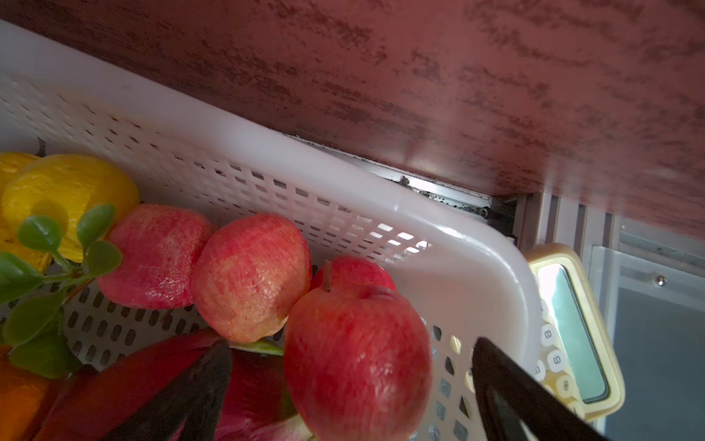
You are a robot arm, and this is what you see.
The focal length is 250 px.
[request] Where do I need to move, side to side and up and down, to be pointing at the white basket at pixel (457, 244)?
1) 4.9 centimeters left, 2.8 centimeters up
2) 4.9 centimeters right, 2.8 centimeters down
3) 4.9 centimeters right, 2.8 centimeters up
4) 4.9 centimeters left, 2.8 centimeters down
[reply] 3) 4.9 centimeters right, 2.8 centimeters up
[request] teleop check: sideways distance from claw to the red apple at pixel (358, 374) in centimetres?
[reply] 0.4 centimeters right.
[request] how far is the white basket at pixel (457, 244) in front of gripper along the direction its pointing
1) 0.6 centimeters
2) 1.3 centimeters
3) 5.9 centimeters
4) 2.8 centimeters
[reply] 4) 2.8 centimeters
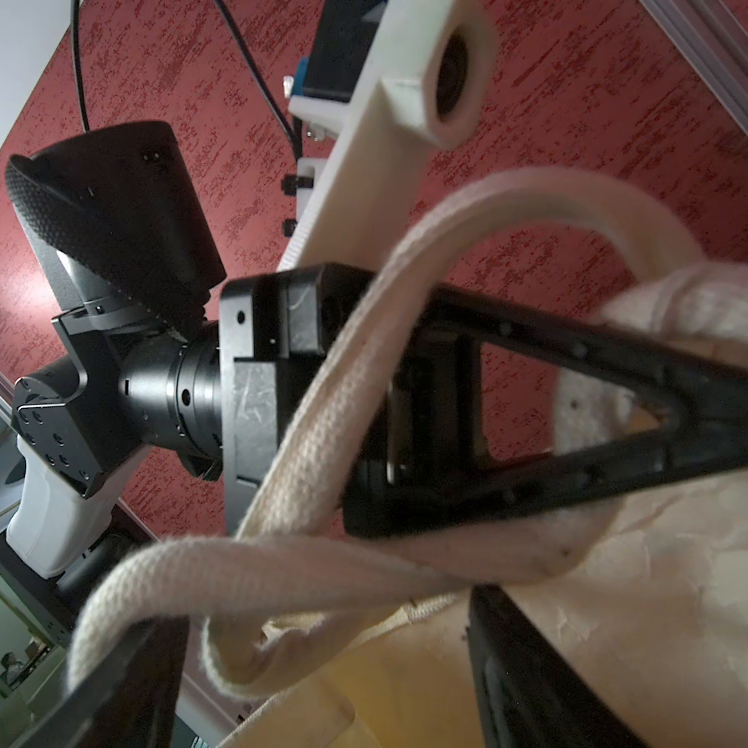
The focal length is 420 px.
[request] Where do I need to move, side to side and up and down, to be pointing at the white handle at pixel (378, 362)?
1) 1.3 centimeters right, 4.7 centimeters up
2) 1.3 centimeters right, 4.7 centimeters down
[reply] 1) 1.3 centimeters right, 4.7 centimeters up
[request] how far is the white handle at pixel (378, 362) in front of gripper along the direction its pointing
1) 1.9 centimeters
2) 3.7 centimeters
[reply] 1) 1.9 centimeters
